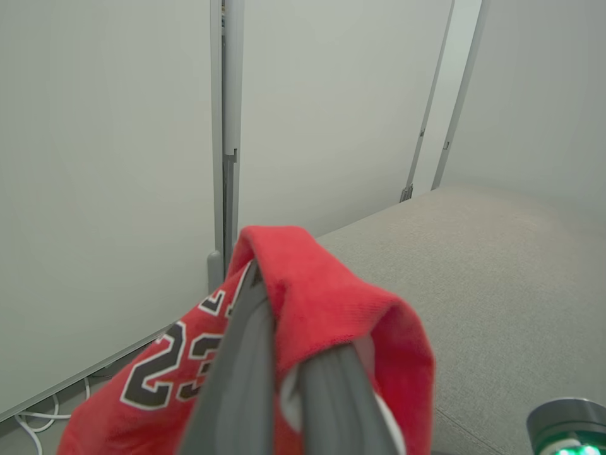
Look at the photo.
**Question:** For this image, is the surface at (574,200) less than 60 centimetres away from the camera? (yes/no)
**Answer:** No.

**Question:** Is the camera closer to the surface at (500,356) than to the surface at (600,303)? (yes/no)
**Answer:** Yes.

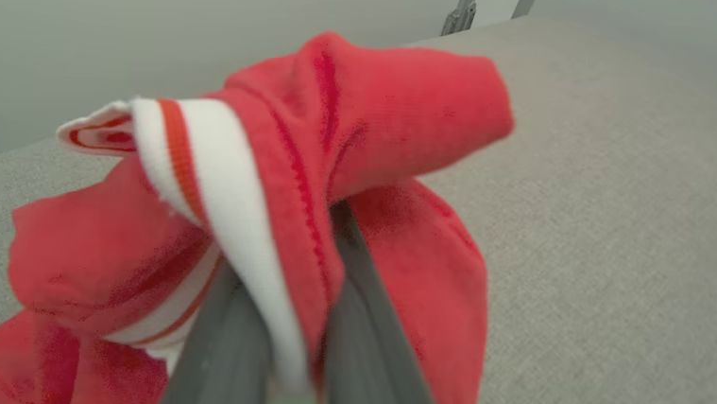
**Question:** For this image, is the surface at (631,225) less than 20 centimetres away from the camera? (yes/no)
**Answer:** No.

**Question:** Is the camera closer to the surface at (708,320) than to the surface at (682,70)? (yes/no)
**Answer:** Yes.

